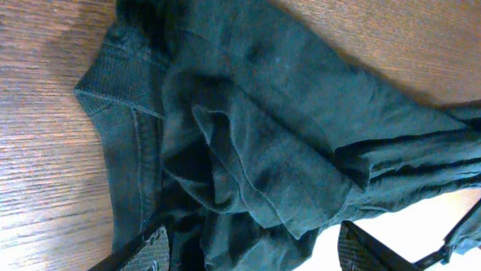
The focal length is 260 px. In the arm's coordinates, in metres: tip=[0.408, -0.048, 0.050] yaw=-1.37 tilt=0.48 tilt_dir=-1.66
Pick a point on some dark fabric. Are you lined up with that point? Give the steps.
Dark fabric: at (265, 143)
Spot straight below the gripper: (229, 194)
Error right in the picture ≈ 0.026 m
Error up in the picture ≈ 0.012 m
Picture right, in the arm's axes = (cos(yaw), sin(yaw)) = (cos(-1.37), sin(-1.37)) = (0.199, -0.980)
Picture up, in the arm's axes = (-sin(yaw), cos(yaw)) = (0.980, 0.199)
Move = error right × picture right + error up × picture up = 0.026 × (0.199, -0.980) + 0.012 × (0.980, 0.199) = (0.017, -0.023) m
Goal = tip + move = (0.408, -0.048) + (0.017, -0.023) = (0.425, -0.071) m
Distance to move = √(0.017² + (-0.023)²) = 0.029 m
Lined up (within 0.02 m)? 0.029 ≥ 0.02, so no
